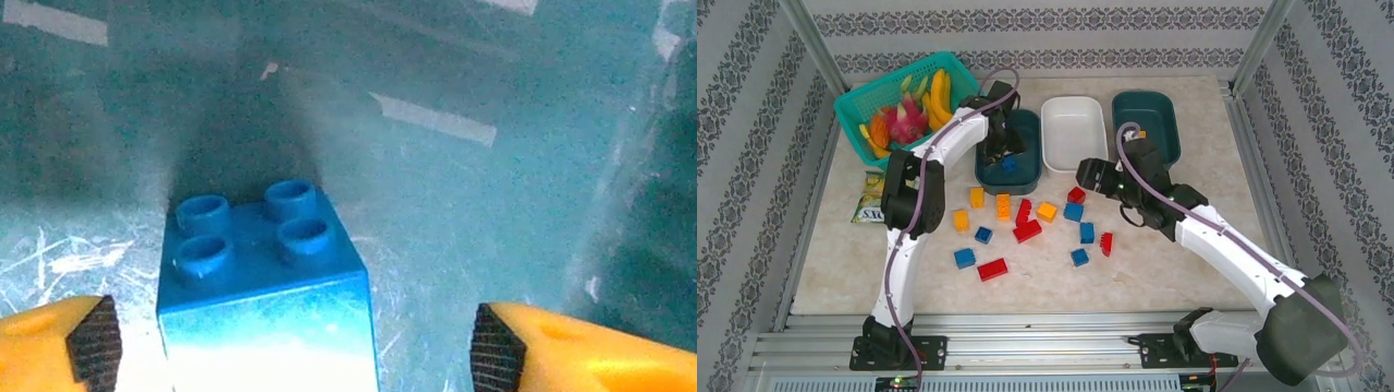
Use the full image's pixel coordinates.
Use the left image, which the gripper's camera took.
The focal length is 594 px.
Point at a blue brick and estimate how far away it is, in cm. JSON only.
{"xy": [265, 318], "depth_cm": 8.6}
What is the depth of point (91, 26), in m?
0.10
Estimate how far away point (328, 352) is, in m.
0.09
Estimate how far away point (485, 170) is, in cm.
12.5
